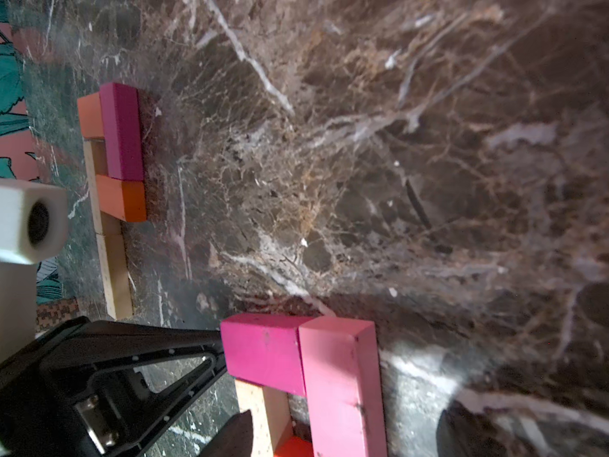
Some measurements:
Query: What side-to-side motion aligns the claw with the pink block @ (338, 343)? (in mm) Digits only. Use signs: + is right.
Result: -2
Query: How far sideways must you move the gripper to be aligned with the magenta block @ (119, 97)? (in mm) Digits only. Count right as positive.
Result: -155
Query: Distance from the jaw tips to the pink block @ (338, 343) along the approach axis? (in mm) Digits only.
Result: 19
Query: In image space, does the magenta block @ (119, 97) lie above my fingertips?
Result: yes
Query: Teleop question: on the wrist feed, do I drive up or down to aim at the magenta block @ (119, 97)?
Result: up
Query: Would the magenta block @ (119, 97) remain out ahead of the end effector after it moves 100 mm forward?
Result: yes
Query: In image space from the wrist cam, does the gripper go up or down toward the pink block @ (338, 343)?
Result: up
